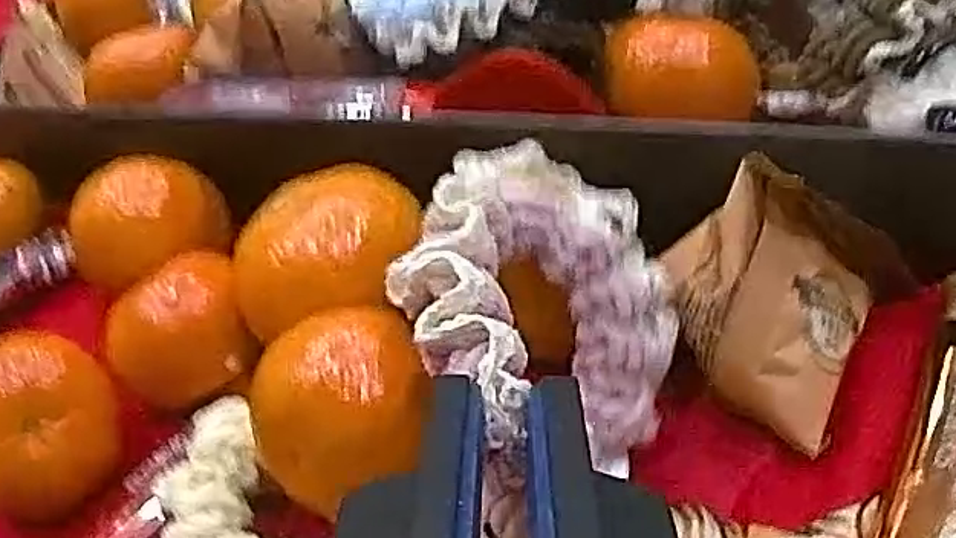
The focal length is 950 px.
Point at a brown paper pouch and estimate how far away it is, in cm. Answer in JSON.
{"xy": [774, 311], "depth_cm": 16.3}
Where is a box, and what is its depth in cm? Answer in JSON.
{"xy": [915, 176], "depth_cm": 17.4}
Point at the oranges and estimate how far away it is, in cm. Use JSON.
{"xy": [340, 402], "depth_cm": 15.0}
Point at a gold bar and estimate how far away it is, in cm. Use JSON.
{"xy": [949, 456], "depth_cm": 15.0}
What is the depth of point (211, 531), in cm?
15.7
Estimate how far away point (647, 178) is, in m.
0.193
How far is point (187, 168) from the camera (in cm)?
22.9
